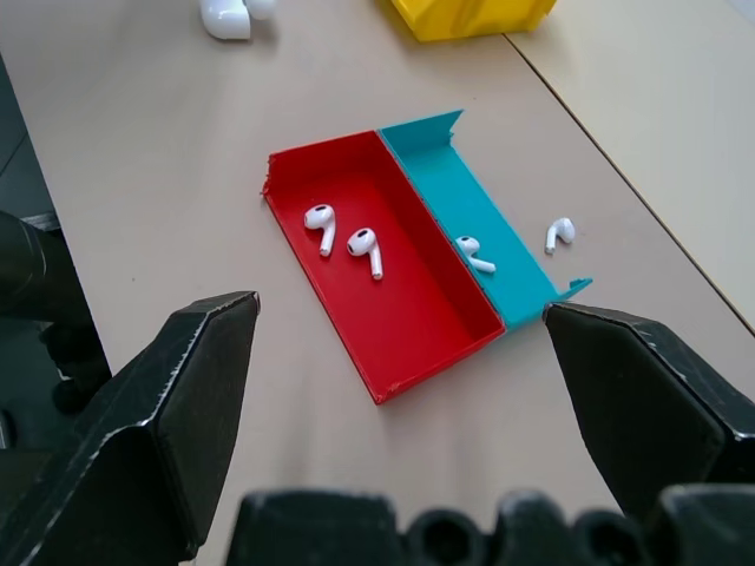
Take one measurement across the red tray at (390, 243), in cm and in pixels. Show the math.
Actual size ≈ 7.9 cm
Endpoints: (313, 286), (434, 220)
Size in pixels = sqrt((434 - 313)^2 + (286 - 220)^2) = 138 px
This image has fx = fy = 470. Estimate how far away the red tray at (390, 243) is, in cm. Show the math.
Depth = focal length * actual size / size in pixels = 470 * 7.9 / 138 = 26.9 cm
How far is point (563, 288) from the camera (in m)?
0.308
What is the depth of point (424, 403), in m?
0.246
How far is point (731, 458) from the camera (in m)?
0.059
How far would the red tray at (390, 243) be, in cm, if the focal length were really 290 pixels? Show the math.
Depth = focal length * actual size / size in pixels = 290 * 7.9 / 138 = 16.6 cm
